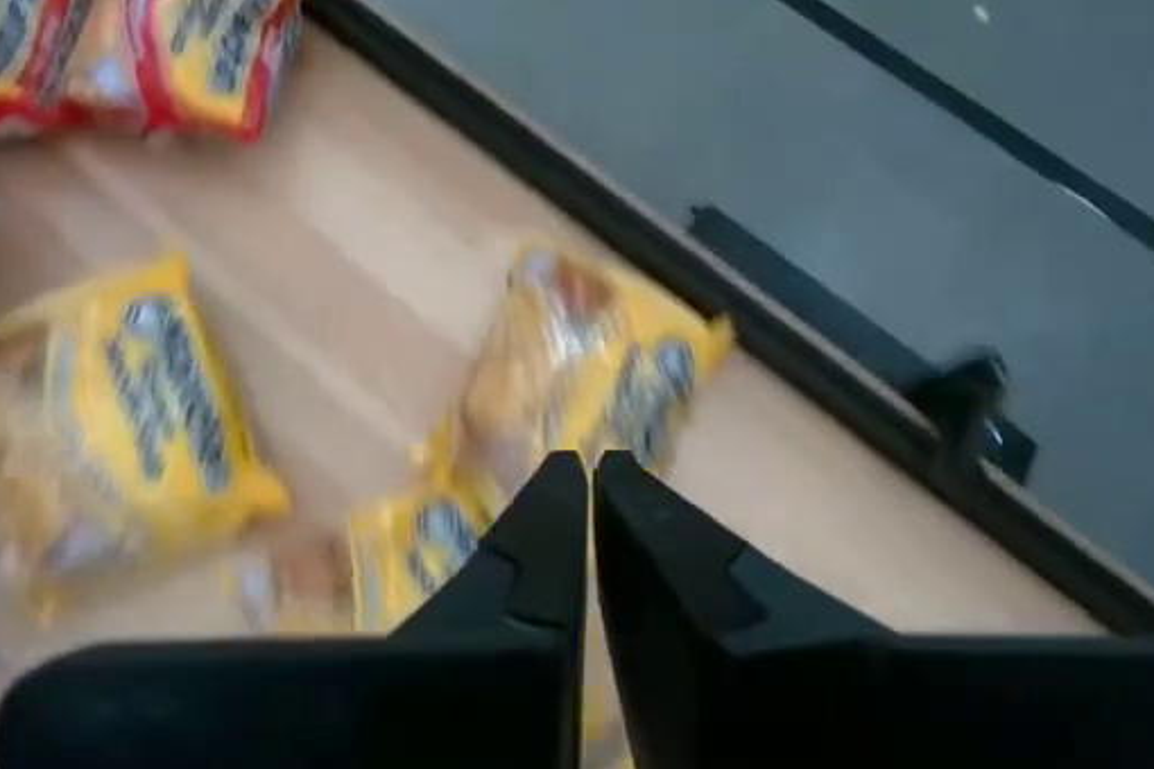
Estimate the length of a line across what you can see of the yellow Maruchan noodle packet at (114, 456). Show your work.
Real span ≈ 13.1 cm
Edge pixels: (52, 295), (154, 558)
Span in the image = √((154 − 52)² + (558 − 295)²) = 282 px
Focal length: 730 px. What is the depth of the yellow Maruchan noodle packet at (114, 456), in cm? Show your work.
Distance from the camera = focal length × real span / span in the image = 730 × 13.1 / 282 = 33.9 cm
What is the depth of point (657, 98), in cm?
159.0
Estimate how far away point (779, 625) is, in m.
0.06
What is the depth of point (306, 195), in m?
0.40
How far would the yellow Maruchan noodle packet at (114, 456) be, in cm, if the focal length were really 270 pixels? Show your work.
Distance from the camera = focal length × real span / span in the image = 270 × 13.1 / 282 = 12.5 cm
